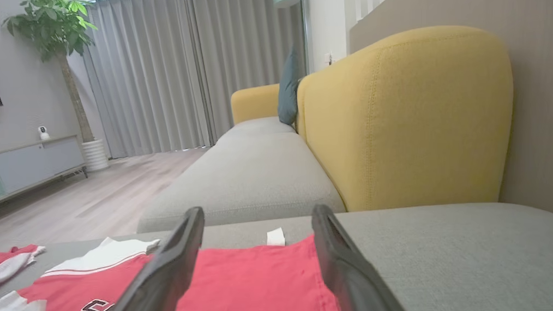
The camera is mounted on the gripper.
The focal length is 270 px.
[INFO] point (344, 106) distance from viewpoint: 68.3 cm
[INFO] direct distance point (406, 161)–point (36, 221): 228.4 cm
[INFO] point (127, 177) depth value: 262.2 cm
